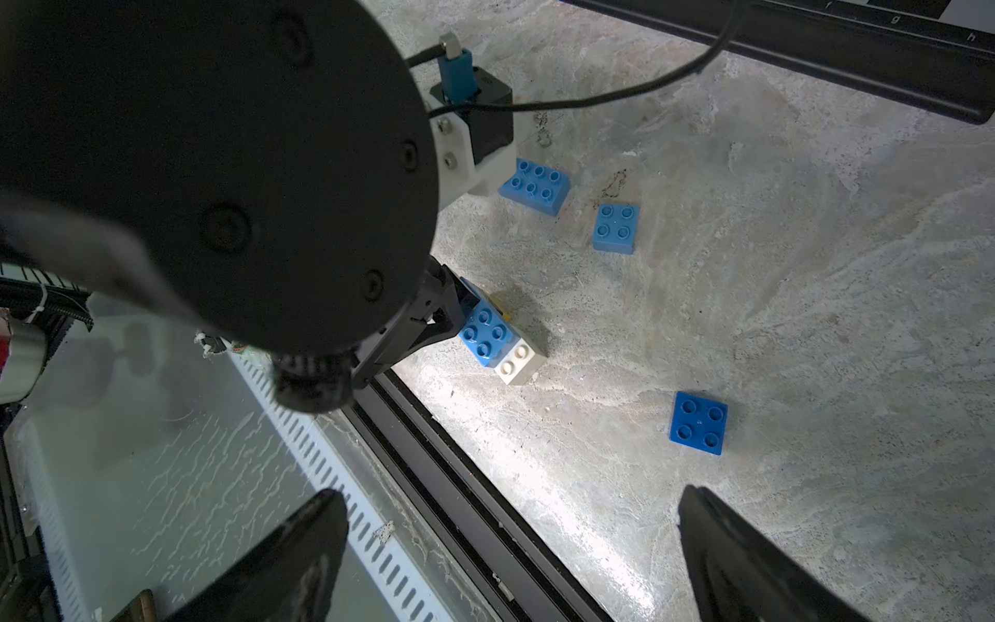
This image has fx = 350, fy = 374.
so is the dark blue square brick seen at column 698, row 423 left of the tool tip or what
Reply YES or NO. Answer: NO
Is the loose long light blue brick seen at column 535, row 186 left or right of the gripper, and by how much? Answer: right 2 cm
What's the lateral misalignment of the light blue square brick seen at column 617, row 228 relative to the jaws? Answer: right 9 cm
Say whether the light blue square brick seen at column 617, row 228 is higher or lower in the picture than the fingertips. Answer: higher
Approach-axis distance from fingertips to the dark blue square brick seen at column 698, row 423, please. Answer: 12 cm
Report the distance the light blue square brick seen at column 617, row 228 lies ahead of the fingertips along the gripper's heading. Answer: 21 cm
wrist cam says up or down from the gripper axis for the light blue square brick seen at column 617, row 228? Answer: up
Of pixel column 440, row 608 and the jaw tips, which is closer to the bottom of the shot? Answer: pixel column 440, row 608
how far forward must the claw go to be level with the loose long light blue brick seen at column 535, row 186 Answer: 25 cm
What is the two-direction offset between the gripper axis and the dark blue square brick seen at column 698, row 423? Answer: right 13 cm / down 8 cm
